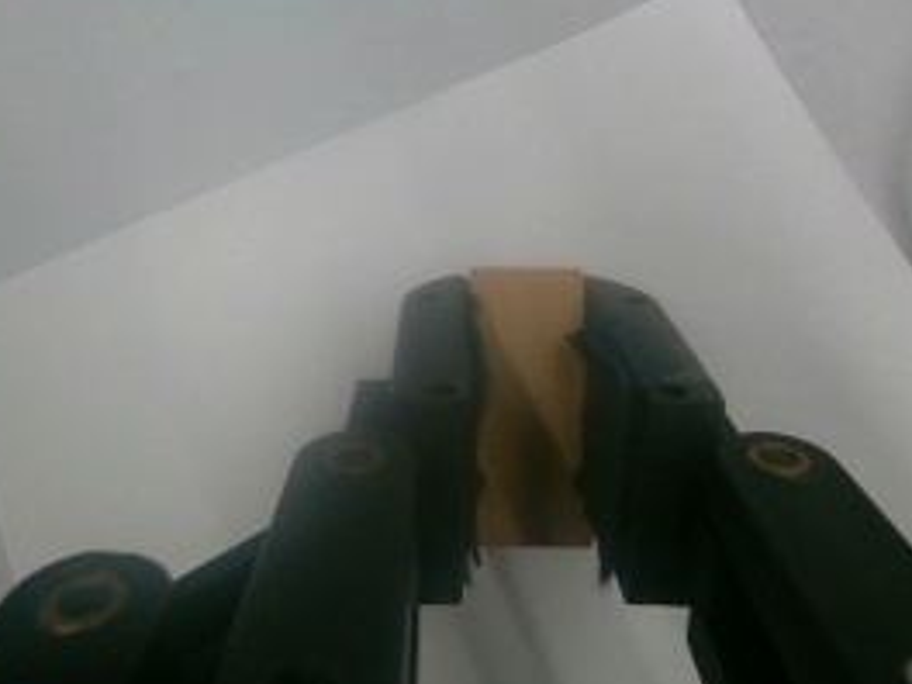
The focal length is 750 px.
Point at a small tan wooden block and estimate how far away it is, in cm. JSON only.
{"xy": [526, 426], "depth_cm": 9.4}
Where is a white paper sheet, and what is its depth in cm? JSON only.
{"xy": [250, 305], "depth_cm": 12.2}
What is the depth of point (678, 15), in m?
0.136
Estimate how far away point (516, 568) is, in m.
0.105
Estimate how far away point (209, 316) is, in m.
0.121
